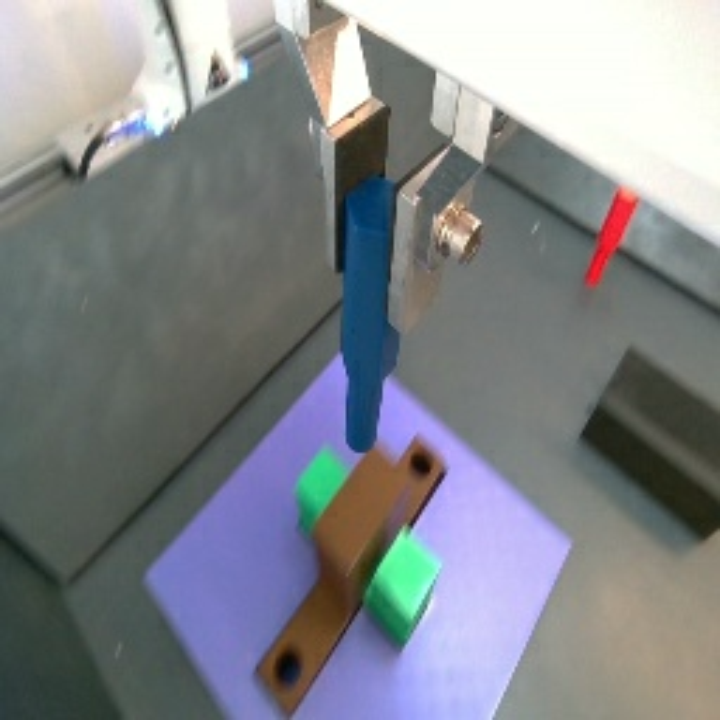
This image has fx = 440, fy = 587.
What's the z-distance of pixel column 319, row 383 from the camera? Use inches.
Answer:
16.0 in, roughly.
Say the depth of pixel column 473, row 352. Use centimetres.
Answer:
It's roughly 49.3 cm from the lens.
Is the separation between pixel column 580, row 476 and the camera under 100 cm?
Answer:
yes
